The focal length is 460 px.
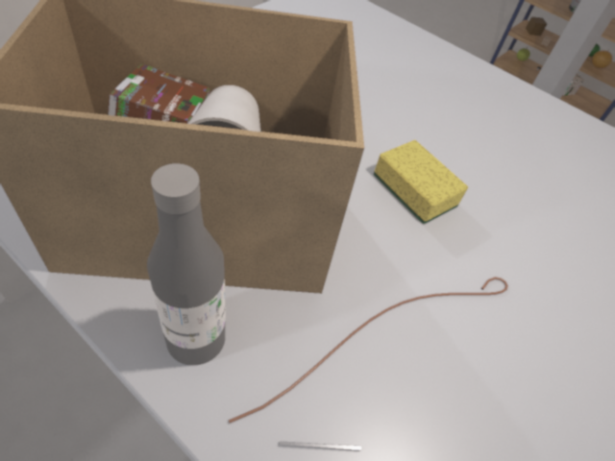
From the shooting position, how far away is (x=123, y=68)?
528mm

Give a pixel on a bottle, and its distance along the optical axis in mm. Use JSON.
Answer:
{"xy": [186, 270], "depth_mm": 344}

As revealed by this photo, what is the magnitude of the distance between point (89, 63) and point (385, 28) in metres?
0.63

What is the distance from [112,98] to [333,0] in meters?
0.72

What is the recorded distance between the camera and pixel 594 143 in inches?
30.94

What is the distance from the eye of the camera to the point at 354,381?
472 millimetres

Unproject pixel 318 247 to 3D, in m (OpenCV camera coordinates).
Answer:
(0.011, 0.017, 0.463)

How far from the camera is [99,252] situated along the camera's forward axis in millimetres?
474

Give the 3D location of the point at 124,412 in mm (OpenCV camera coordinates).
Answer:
(-415, 413, 1053)

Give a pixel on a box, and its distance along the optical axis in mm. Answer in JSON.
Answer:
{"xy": [157, 96], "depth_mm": 445}

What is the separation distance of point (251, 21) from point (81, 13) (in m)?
0.17

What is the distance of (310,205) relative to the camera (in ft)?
1.36

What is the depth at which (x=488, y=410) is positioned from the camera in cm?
47.1

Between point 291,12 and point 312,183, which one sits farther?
point 291,12

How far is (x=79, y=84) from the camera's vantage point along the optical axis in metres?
0.52

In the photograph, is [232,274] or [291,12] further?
[291,12]

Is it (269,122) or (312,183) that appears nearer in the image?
(312,183)

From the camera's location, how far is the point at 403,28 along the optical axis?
95.5 cm

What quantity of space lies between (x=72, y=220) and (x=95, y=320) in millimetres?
110
